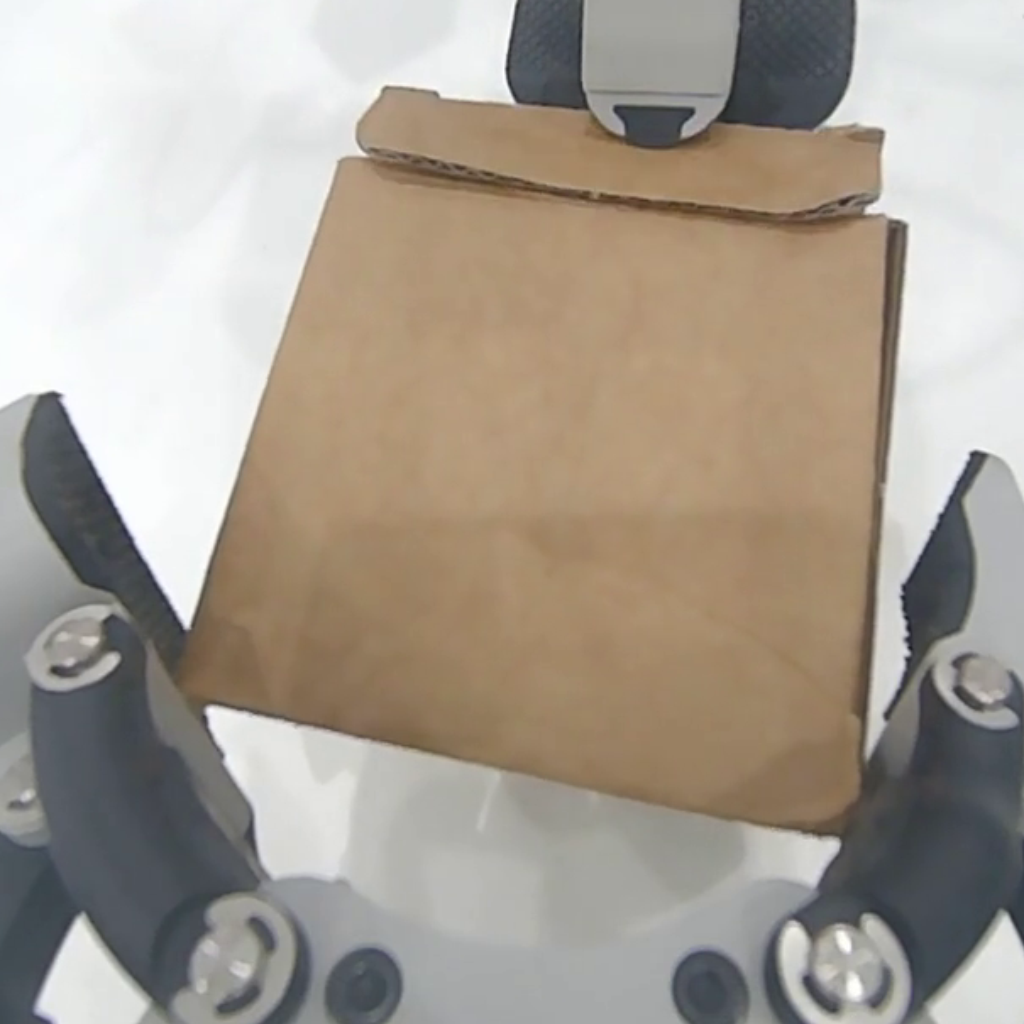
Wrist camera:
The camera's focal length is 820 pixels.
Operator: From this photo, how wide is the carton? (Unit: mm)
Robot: 82 mm
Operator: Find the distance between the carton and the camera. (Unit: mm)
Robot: 108 mm
